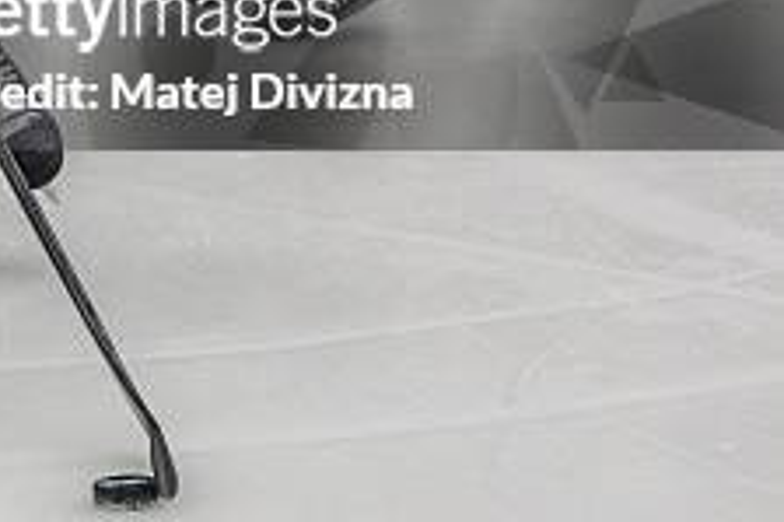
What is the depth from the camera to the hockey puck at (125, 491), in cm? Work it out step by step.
Edges: (92, 496), (168, 496)
Physical size parallel to the image plane ≈ 7.0 cm
Size in pixels = 168 - 92 = 76 px
Focal length ≈ 6450 px
Distance = focal length * physical size / size in pixels = 6450 * 7.0 / 76 = 594.1 cm
